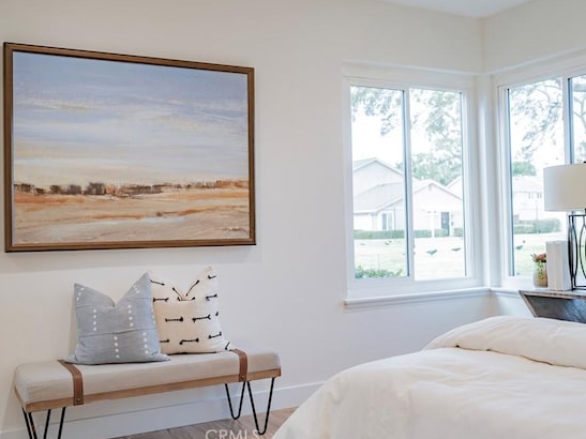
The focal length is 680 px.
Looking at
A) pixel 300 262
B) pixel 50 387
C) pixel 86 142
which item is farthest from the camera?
pixel 300 262

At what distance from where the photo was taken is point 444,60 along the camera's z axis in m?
4.67

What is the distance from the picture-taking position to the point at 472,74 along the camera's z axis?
4821mm

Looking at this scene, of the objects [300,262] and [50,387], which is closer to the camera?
[50,387]

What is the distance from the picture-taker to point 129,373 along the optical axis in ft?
10.1

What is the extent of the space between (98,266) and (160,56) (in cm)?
119

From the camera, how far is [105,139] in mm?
3544

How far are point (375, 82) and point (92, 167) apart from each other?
1993 millimetres

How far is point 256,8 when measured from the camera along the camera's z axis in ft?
13.2

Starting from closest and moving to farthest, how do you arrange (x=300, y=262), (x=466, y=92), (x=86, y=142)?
(x=86, y=142)
(x=300, y=262)
(x=466, y=92)

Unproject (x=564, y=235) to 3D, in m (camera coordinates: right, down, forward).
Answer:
(1.75, 0.10, 4.36)

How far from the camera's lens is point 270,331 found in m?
4.00

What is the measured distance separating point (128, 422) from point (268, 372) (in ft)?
2.61

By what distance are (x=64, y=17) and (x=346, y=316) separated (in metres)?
2.37

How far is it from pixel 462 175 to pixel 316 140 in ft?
4.20

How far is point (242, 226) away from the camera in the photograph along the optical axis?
388 cm

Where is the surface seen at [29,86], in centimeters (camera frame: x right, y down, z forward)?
(-130, -66, 336)

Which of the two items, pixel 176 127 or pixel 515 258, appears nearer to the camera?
pixel 176 127

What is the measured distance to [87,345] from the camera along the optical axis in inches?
126

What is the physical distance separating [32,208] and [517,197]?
3.16 metres

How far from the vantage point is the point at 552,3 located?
4.30m

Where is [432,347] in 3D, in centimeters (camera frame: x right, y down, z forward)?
(59, 54, 285)

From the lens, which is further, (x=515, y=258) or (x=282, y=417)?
(x=515, y=258)
